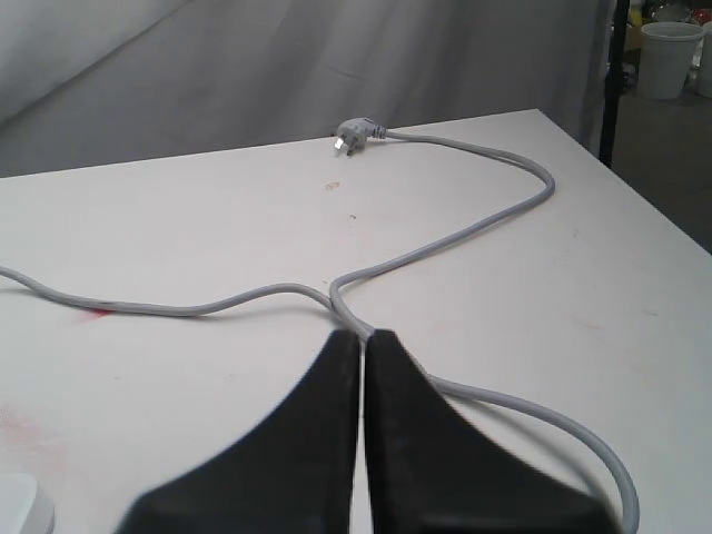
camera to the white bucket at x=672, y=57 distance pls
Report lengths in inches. 100.7 inches
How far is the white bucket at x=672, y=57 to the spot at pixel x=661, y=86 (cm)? 14.0 centimeters
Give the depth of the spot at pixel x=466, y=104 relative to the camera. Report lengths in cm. 98.5 centimeters
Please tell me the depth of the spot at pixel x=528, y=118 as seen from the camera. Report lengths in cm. 68.0 centimeters
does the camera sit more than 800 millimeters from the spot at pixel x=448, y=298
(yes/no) no
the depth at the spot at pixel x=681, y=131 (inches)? 92.4 inches
